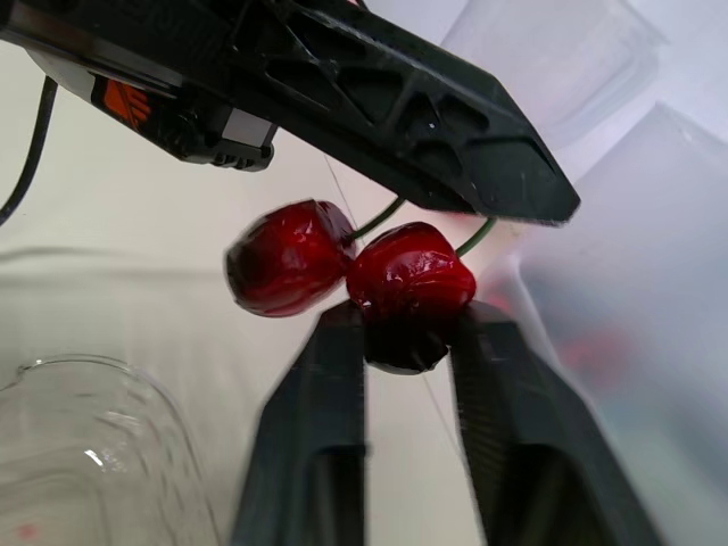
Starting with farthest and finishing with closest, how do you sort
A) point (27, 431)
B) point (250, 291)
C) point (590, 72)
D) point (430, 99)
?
point (590, 72) → point (27, 431) → point (250, 291) → point (430, 99)

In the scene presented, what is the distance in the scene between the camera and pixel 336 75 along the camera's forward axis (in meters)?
0.08

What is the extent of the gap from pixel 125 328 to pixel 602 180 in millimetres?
358

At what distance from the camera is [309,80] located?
79mm

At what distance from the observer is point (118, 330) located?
0.25 meters

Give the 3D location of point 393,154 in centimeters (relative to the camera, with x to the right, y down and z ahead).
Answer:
(0.5, -2.2, 8.4)

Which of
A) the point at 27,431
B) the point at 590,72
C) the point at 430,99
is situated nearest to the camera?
the point at 430,99

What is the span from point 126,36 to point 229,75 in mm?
18

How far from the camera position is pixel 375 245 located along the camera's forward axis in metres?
0.09

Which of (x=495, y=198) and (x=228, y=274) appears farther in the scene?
(x=228, y=274)

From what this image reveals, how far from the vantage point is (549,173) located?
0.08 meters

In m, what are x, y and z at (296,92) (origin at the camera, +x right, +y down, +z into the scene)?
(-0.013, -0.032, 0.081)

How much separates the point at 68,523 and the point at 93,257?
142 millimetres

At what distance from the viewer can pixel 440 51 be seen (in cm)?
7.9

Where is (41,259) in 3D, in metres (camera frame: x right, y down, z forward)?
(-0.180, -0.006, 0.247)

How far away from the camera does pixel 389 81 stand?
77 mm

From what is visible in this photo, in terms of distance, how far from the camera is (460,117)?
0.254 ft

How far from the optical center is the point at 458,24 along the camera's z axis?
0.44m

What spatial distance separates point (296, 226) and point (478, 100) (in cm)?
4.2

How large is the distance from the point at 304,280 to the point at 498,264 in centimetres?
36.6

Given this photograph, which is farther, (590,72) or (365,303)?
(590,72)

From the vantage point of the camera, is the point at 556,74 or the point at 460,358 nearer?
the point at 460,358

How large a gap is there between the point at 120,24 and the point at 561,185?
0.08 meters
